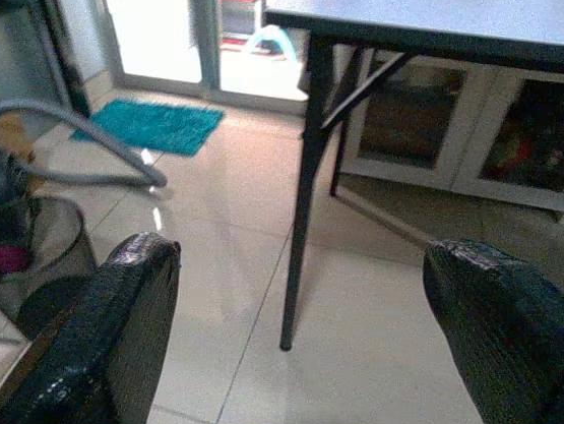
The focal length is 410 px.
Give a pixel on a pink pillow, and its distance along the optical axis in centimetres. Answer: not in frame
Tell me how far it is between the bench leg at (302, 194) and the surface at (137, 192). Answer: approx. 79.1cm
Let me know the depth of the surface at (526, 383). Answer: approx. 6.7cm
